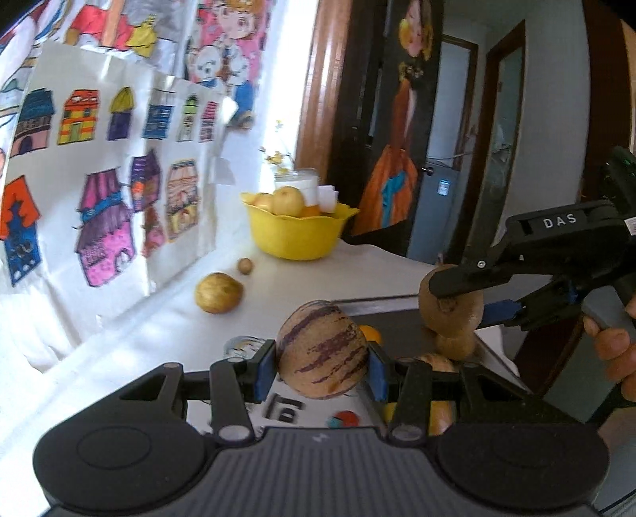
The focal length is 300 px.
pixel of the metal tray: (382,308)
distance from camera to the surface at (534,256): 0.134 metres
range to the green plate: not in frame
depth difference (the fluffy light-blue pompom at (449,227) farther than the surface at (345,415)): not in the image
